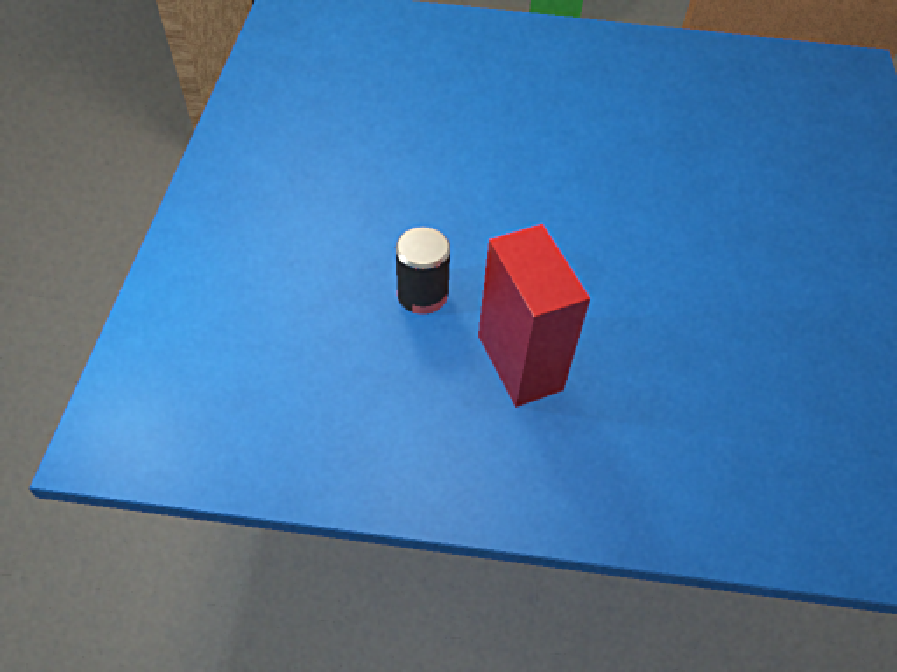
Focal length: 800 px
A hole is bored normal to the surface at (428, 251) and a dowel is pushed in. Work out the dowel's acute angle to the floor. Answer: 90°
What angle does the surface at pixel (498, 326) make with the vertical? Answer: 0°
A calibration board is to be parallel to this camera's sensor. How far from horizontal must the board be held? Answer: 35°
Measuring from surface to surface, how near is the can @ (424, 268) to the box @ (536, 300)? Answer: 2.7 inches
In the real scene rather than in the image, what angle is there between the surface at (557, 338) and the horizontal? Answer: 90°
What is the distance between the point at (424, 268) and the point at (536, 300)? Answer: 8.1 inches
